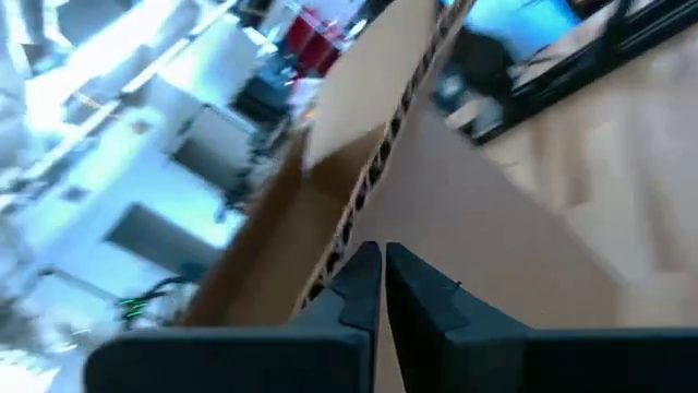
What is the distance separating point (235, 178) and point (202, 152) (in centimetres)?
48.0

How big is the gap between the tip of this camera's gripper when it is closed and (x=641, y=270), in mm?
343

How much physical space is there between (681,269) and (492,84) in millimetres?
380

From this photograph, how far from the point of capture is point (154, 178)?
4.110 metres

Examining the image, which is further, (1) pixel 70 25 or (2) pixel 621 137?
(1) pixel 70 25

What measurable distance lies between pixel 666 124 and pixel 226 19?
461.6cm

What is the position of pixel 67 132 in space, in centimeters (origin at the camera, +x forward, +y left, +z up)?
(386.3, 314.7, 74.7)

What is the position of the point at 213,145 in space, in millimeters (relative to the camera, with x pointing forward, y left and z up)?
(4170, 1640, 645)

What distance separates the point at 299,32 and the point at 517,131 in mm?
3534

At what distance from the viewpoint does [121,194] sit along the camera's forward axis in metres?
4.024

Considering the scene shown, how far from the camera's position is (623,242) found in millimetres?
354

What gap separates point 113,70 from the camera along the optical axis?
3936mm

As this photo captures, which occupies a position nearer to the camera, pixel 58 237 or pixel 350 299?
pixel 350 299

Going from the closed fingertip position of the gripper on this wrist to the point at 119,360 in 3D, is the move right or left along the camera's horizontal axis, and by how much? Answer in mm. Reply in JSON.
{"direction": "left", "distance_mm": 33}

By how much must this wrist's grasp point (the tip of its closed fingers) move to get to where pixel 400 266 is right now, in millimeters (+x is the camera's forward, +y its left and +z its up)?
(-24, -2, 3)

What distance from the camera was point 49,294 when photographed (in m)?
3.796

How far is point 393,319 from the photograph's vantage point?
9.1 cm

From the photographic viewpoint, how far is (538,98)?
0.564 m

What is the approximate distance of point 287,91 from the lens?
12.177 feet

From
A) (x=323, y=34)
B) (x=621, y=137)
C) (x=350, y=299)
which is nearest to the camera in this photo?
(x=350, y=299)

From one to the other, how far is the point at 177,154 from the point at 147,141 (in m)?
0.350

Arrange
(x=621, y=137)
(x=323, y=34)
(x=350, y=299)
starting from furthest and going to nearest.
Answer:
(x=323, y=34) → (x=621, y=137) → (x=350, y=299)

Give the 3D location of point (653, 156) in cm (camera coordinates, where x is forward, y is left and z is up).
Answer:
(37.9, -32.8, 4.7)

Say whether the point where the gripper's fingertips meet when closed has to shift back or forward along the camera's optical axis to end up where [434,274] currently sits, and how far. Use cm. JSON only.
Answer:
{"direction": "back", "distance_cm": 2.8}

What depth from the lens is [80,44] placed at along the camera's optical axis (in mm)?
3810

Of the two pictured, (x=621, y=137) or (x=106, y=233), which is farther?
(x=106, y=233)

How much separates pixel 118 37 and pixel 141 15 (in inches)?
13.94
